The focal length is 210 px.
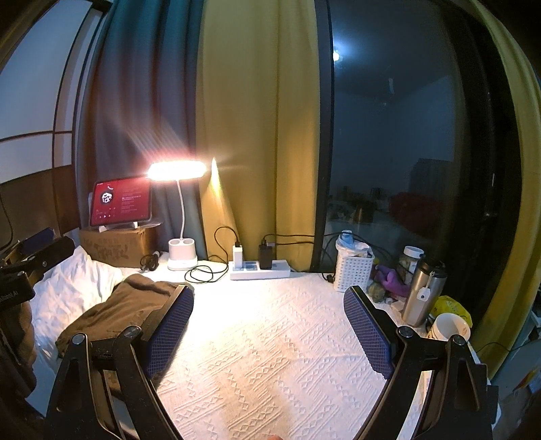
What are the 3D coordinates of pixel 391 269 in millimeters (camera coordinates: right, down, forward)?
(356, 111, 523)

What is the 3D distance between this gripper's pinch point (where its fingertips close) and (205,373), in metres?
0.303

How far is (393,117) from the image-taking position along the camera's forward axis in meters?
0.594

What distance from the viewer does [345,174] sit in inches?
24.45

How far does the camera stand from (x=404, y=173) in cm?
66.1

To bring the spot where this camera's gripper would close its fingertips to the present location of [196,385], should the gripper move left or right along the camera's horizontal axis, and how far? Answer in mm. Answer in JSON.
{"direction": "left", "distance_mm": 127}

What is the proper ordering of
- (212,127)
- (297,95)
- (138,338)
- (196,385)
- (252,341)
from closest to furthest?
(138,338) < (196,385) < (252,341) < (297,95) < (212,127)

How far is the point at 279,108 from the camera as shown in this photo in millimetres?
473

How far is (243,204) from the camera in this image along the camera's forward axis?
0.598 metres

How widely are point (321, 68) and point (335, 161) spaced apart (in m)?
0.294

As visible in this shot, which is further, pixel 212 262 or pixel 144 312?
pixel 212 262

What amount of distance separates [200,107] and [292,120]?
25.2 cm

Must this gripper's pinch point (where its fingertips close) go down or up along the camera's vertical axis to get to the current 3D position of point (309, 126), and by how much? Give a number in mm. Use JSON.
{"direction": "up", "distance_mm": 286}

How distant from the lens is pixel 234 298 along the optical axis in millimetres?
524

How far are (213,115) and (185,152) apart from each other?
0.143 metres

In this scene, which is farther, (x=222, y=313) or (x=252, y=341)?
(x=222, y=313)

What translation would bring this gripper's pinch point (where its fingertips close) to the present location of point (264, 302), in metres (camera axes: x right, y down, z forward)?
(-0.013, 0.145, 0.386)

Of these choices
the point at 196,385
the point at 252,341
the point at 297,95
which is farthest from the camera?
the point at 297,95

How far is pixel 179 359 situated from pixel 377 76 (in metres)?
1.035

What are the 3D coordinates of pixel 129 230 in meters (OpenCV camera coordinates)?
(-0.447, -0.003, 0.559)

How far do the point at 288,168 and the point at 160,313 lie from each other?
0.505 metres

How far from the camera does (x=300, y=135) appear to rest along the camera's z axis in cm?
46.6

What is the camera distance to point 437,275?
0.317 meters

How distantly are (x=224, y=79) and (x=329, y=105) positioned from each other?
0.295m

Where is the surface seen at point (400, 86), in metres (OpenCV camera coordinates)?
(0.530, -0.582, 0.554)

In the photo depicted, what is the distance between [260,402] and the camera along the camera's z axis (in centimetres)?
25.4
